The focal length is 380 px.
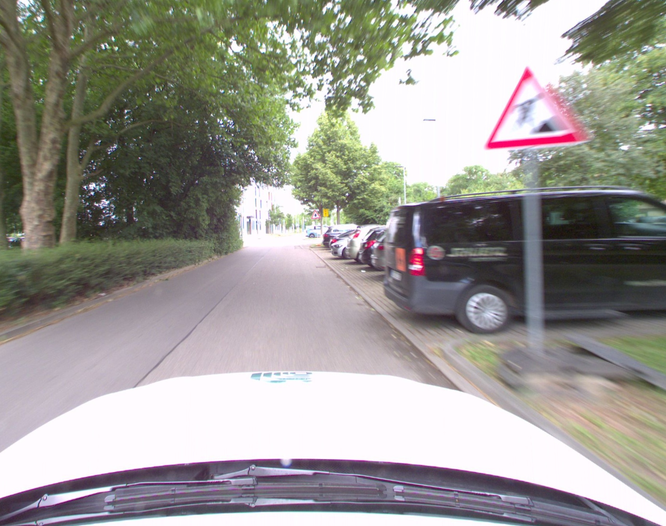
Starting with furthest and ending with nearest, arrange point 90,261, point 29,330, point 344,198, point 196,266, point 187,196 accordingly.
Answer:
point 344,198
point 187,196
point 196,266
point 90,261
point 29,330

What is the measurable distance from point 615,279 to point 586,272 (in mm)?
347

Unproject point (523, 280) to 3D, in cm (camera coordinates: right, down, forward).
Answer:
(247, 20, 558)

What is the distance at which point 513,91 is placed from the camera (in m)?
3.43

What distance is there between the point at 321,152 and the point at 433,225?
84.5 feet

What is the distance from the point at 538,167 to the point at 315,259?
10981mm

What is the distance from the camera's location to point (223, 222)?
72.5 feet

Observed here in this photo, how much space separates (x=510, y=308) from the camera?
5.80 meters

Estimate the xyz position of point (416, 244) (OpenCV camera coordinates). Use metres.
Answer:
(1.08, -0.26, 5.40)

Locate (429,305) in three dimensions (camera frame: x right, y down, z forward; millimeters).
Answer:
(1259, 554, 5528)

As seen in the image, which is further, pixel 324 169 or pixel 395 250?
pixel 324 169

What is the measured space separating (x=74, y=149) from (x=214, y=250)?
8743 millimetres

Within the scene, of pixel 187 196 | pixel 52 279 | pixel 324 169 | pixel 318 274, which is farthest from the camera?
pixel 324 169

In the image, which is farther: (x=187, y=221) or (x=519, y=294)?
(x=187, y=221)

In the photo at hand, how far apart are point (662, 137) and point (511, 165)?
25.4 feet

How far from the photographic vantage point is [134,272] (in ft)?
31.7

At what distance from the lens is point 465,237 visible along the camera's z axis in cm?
558

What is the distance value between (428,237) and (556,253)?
5.36 ft

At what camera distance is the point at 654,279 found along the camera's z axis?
570cm

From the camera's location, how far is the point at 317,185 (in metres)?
31.6

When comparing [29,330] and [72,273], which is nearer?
[29,330]

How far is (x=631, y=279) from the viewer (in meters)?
5.70

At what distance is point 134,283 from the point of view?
380 inches
